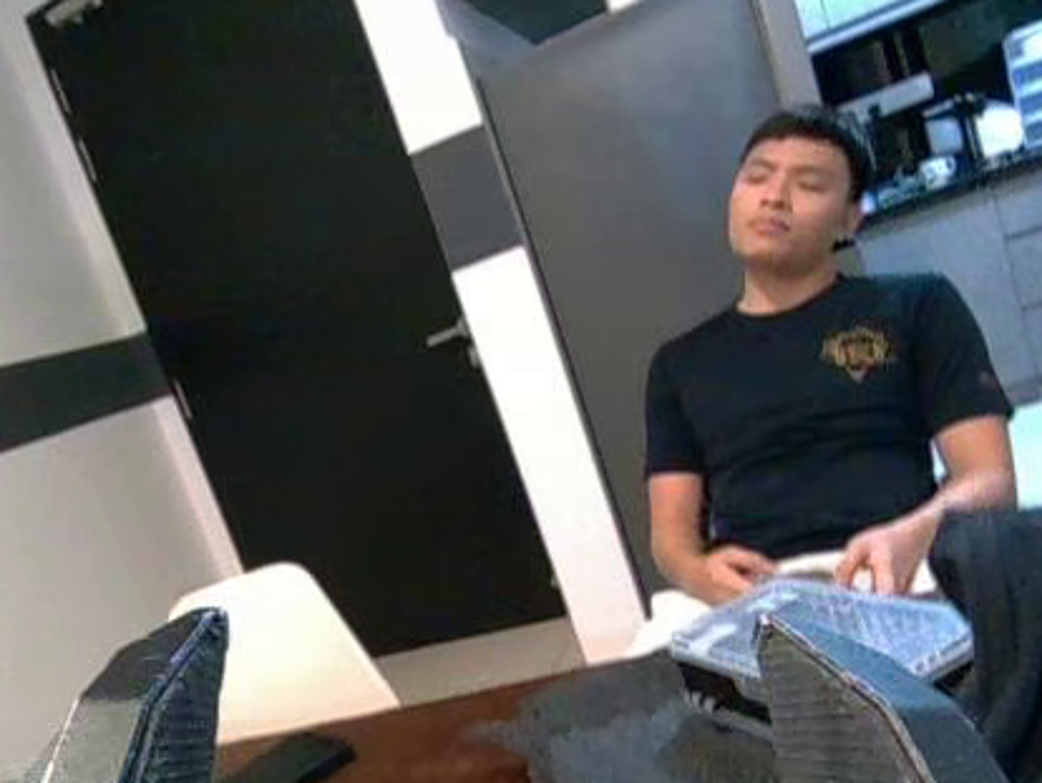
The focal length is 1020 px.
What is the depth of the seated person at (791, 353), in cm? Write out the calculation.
Real size ~ 39.9 cm
Edge pixels: (650, 362), (984, 341)
Size in the image = sqrt((984 - 650)**2 + (362 - 341)**2) = 335 px
Distance = focal length * real size / size in the image = 1020 * 39.9 / 335 = 121.5 cm
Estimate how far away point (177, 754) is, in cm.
8.8
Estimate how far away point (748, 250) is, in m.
1.286
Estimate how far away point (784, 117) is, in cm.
128.8
